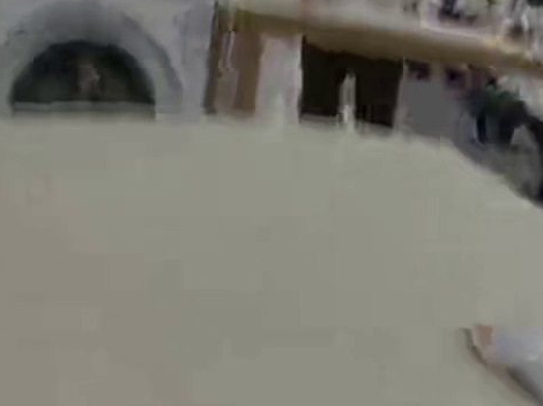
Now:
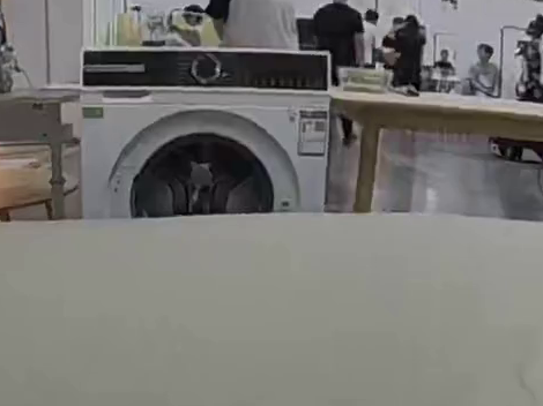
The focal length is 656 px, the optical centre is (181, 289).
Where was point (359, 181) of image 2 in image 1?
[240, 90]
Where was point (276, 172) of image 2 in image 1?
[158, 78]
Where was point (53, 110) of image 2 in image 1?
out of view
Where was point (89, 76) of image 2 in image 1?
out of view
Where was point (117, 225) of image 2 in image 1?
out of view
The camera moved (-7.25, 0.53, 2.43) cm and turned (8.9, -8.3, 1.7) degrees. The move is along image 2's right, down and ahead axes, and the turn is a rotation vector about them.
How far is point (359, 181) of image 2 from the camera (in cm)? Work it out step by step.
In image 1: (240, 90)
Lens distortion: too large to triangulate
Depth ≈ 162.8 cm
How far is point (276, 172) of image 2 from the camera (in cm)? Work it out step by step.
In image 1: (158, 78)
Lens distortion: too large to triangulate
Depth ≈ 154.7 cm
